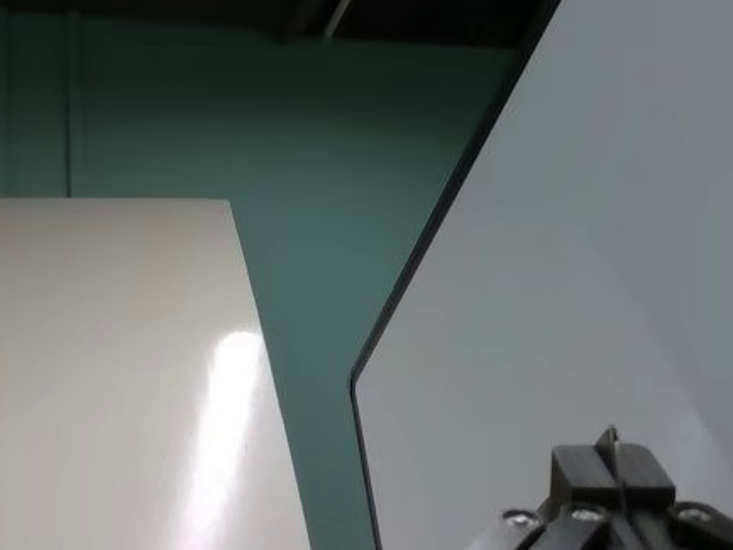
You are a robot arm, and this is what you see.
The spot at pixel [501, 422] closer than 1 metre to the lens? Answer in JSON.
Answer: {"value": true}
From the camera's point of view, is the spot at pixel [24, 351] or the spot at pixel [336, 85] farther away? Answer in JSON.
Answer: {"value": "spot at pixel [336, 85]"}
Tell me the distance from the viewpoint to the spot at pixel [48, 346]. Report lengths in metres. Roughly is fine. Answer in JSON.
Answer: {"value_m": 1.5}
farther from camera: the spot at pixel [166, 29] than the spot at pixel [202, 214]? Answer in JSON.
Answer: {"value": true}
